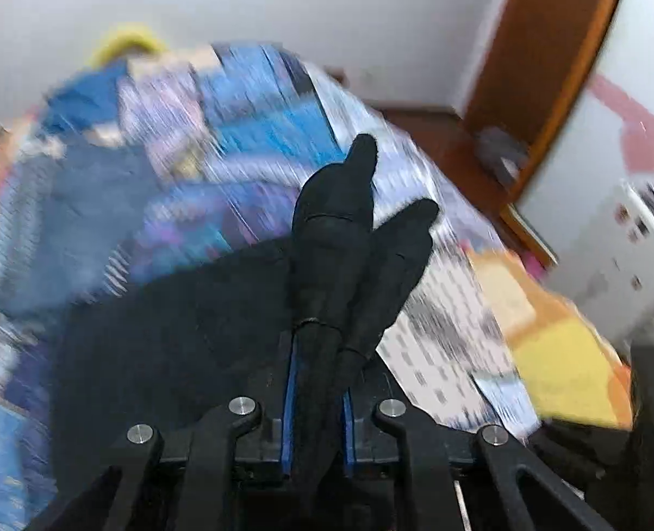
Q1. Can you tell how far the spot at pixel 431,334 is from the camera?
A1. Approximately 292 mm.

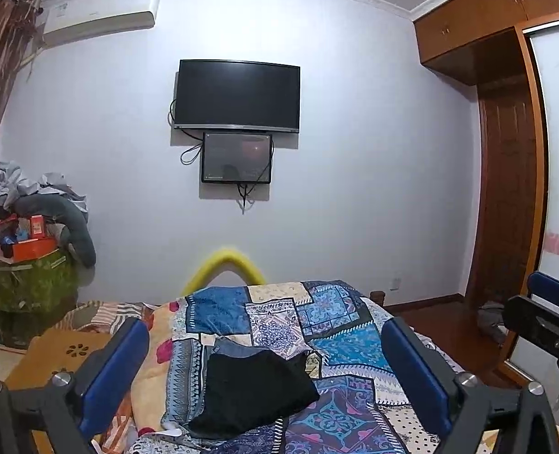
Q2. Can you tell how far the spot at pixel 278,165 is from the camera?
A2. Approximately 1674 mm.

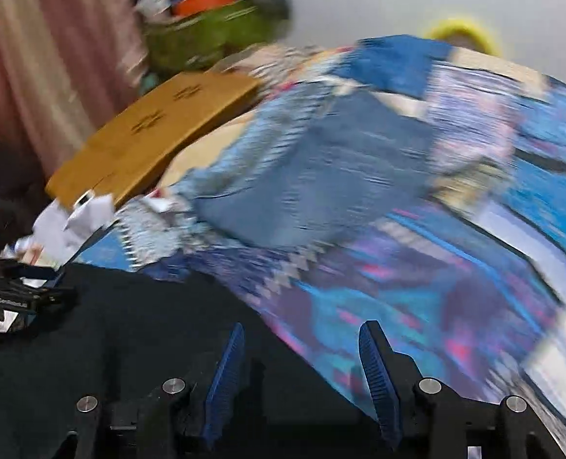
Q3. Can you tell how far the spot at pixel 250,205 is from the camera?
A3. Approximately 371 mm.

